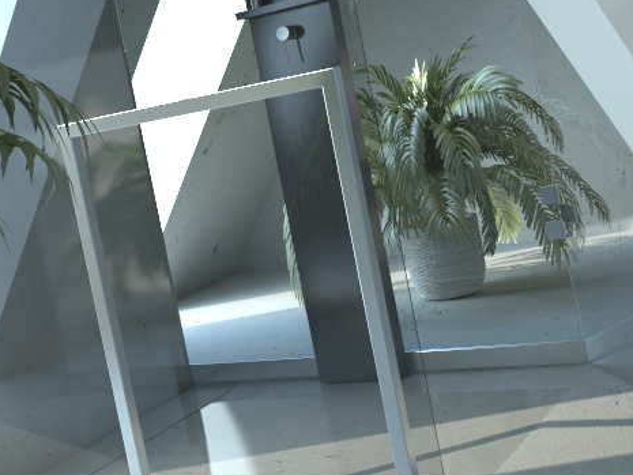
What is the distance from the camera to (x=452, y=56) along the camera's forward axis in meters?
3.21

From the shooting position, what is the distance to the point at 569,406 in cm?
287

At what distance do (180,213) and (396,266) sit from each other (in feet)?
1.57

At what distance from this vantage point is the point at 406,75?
328cm

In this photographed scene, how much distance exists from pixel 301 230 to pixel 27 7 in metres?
0.79

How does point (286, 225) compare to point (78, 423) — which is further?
point (78, 423)

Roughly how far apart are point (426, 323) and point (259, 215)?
44.0 inches

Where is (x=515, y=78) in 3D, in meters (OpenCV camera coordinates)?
(0.50, -0.41, 3.15)

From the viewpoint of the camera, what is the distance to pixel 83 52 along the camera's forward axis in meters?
2.50

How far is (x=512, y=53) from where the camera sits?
10.3ft

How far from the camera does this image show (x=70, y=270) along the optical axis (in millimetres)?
2632

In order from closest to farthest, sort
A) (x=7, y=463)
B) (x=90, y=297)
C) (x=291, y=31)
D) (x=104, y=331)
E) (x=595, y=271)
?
1. (x=291, y=31)
2. (x=104, y=331)
3. (x=90, y=297)
4. (x=7, y=463)
5. (x=595, y=271)

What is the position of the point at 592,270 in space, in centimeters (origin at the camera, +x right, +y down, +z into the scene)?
(66, 8, 303)

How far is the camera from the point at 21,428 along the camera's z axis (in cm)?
279

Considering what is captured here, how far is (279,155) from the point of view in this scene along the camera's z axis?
7.70 ft

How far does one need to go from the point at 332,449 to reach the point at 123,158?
0.74 m

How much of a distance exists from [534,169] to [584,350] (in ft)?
1.59

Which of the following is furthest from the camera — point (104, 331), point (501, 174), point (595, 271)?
point (501, 174)

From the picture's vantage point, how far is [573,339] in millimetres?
3224

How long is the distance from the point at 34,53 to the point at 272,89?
2.18 feet

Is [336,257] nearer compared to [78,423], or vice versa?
[336,257]

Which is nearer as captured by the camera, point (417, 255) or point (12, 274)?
point (12, 274)

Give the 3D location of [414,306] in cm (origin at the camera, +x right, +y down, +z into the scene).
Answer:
(27, 19, 340)
